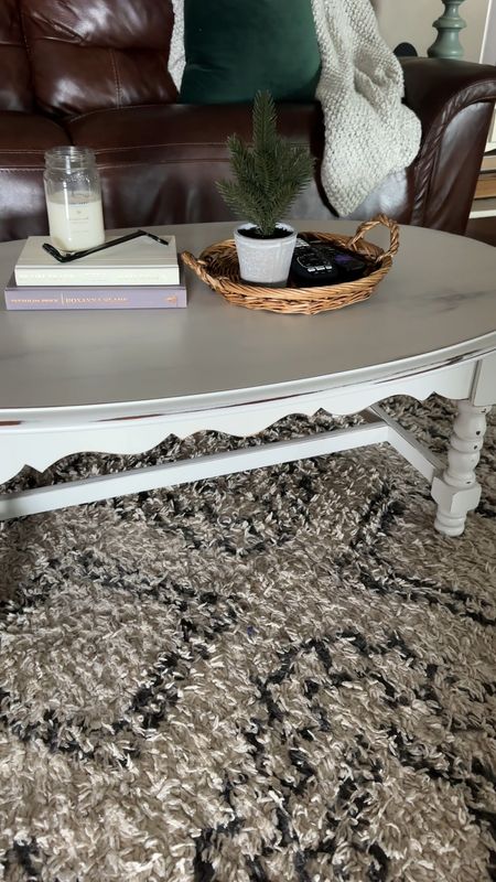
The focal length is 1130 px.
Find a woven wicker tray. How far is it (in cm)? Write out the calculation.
Location: (297, 299)
Opposite edges: (206, 283), (391, 264)
Size in the image = sqrt((391 - 206)^2 + (283 - 264)^2) = 186 px
Real size: about 25.4 cm
Distance from the camera = focal length * real size / size in the image = 1130 * 25.4 / 186 = 154.3 cm
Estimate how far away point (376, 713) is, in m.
1.471
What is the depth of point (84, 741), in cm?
143.3
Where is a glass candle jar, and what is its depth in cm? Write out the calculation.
Location: (73, 199)
Opposite edges: (67, 147), (79, 250)
Size in the image = sqrt((79 - 67)^2 + (250 - 147)^2) = 104 px
Real size: about 14.6 cm
Distance from the camera = focal length * real size / size in the image = 1130 * 14.6 / 104 = 158.6 cm
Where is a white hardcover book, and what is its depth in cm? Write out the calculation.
Location: (100, 265)
Opposite edges: (14, 269), (178, 262)
Size in the image = sqrt((178 - 14)^2 + (269 - 262)^2) = 164 px
Real size: about 22.1 cm
Distance from the camera = focal length * real size / size in the image = 1130 * 22.1 / 164 = 152.3 cm
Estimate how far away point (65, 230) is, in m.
1.591
